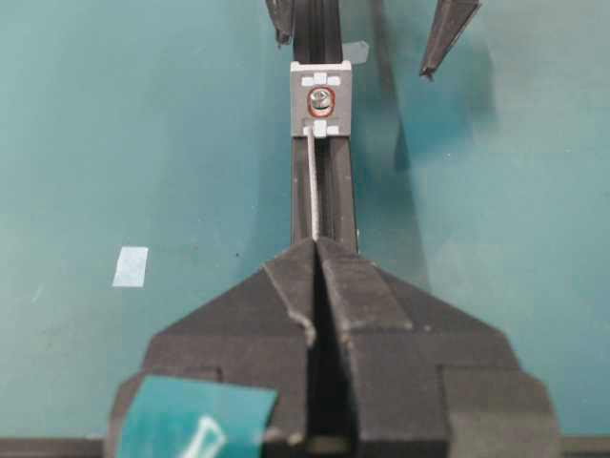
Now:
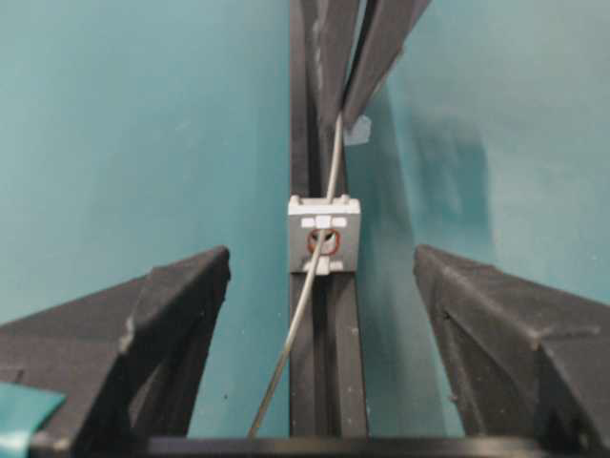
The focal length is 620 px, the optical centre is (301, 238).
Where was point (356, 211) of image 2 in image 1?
[348, 68]
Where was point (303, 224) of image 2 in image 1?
[303, 83]
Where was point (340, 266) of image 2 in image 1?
[336, 130]
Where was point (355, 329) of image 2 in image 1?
[347, 177]
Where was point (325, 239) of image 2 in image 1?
[322, 99]
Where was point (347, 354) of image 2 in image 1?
[341, 194]
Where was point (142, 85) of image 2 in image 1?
[162, 18]
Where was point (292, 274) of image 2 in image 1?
[294, 138]
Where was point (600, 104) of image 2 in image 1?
[580, 30]
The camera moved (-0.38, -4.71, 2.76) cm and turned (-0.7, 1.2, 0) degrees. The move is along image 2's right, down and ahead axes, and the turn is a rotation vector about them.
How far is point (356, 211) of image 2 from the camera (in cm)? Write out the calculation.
Same point in image 1: (348, 68)
Lens distortion: small
Without the rotation = (348, 68) rotated by (0.7, -1.2, 0) degrees = (335, 60)
Disparity in y = 60 - 211 = -151 px
Pixels from centre = 60 - 238 = -178 px
Depth = (focal length * move down - pixels from centre * move ahead) / disparity = (620 * (-4.71) - (-178) * 2.76) / (-151) = (-2920.2 - (-491.28)) / (-151) = -2428.92 / (-151) = 16.1 cm
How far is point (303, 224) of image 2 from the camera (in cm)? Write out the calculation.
Same point in image 1: (303, 83)
Lens distortion: small
Without the rotation = (303, 83) rotated by (0.7, -1.2, 0) degrees = (290, 75)
Disparity in y = 75 - 224 = -149 px
Pixels from centre = 75 - 238 = -163 px
Depth = (focal length * move down - pixels from centre * move ahead) / disparity = (620 * (-4.71) - (-163) * 2.76) / (-149) = (-2920.2 - (-449.88)) / (-149) = -2470.32 / (-149) = 16.6 cm
